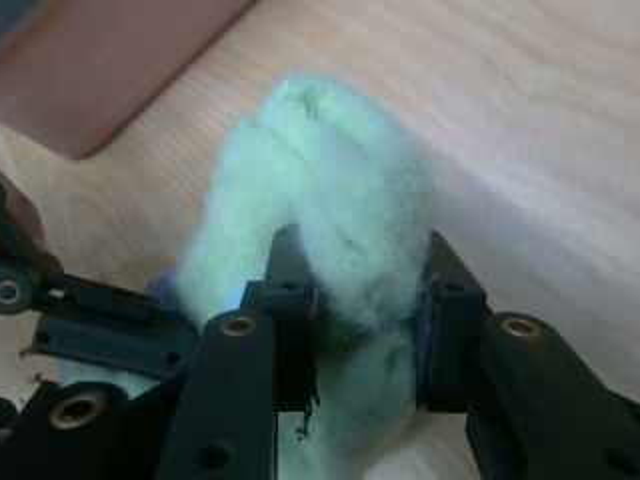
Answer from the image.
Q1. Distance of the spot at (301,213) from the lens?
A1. around 8.6 centimeters

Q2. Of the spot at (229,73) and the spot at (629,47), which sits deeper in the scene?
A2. the spot at (229,73)

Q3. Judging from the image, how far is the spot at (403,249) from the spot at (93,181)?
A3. around 21.8 centimeters

